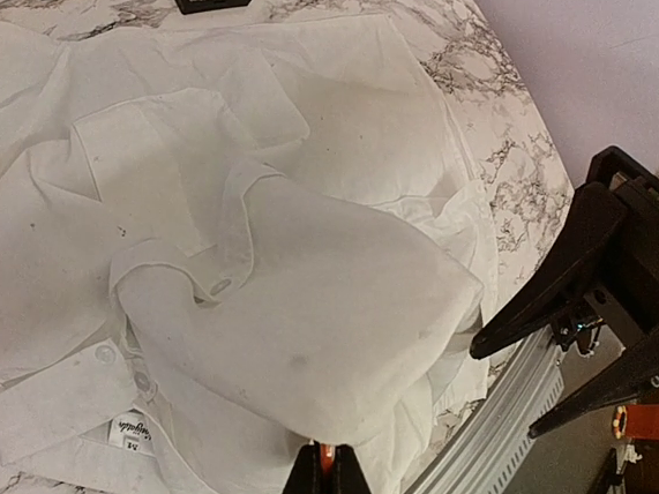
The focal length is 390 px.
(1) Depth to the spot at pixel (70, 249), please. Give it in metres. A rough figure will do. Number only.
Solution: 0.18
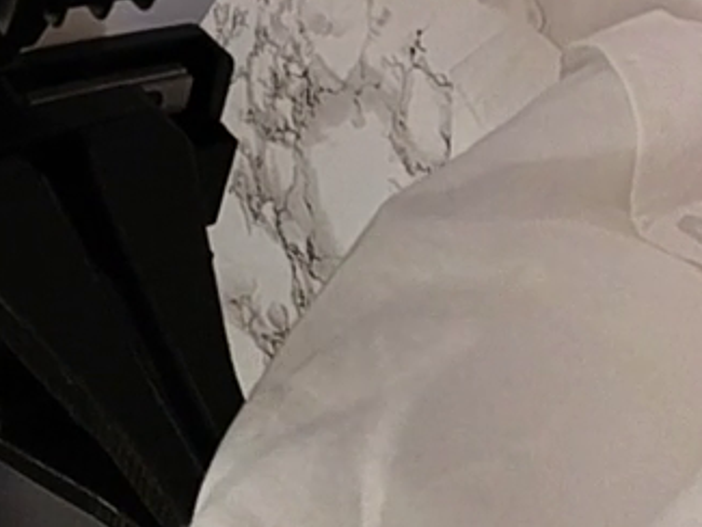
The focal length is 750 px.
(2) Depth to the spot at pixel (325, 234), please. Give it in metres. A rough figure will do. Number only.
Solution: 0.37
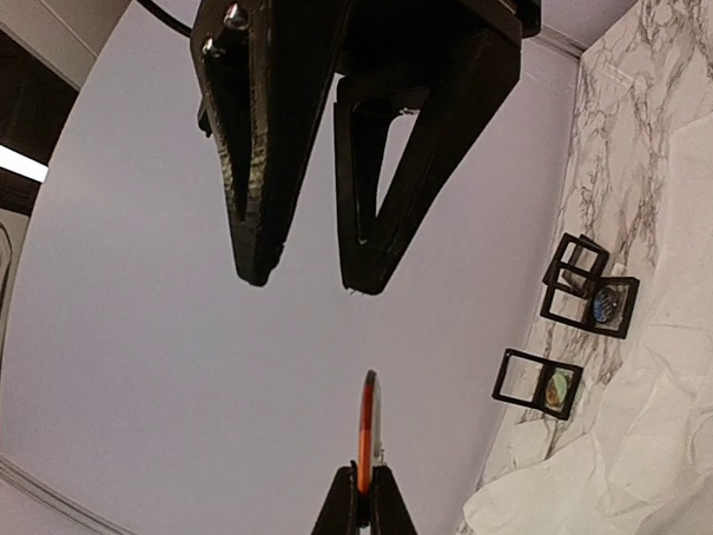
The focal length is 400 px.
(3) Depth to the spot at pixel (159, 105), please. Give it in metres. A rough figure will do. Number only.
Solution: 0.63
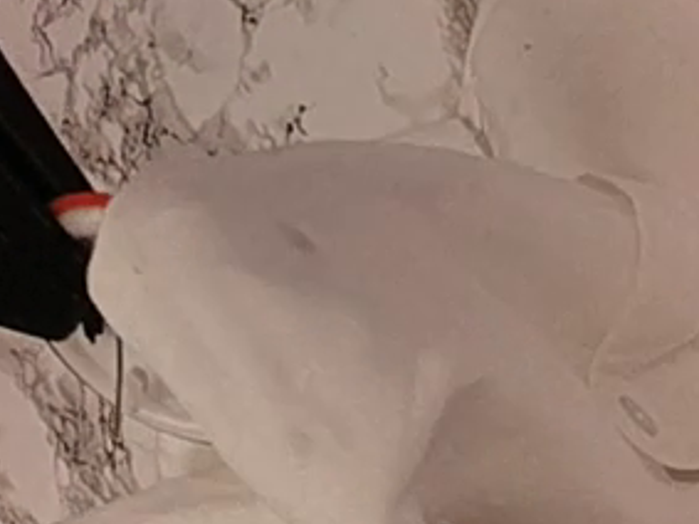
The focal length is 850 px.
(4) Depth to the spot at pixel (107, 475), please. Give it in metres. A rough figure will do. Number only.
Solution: 0.34
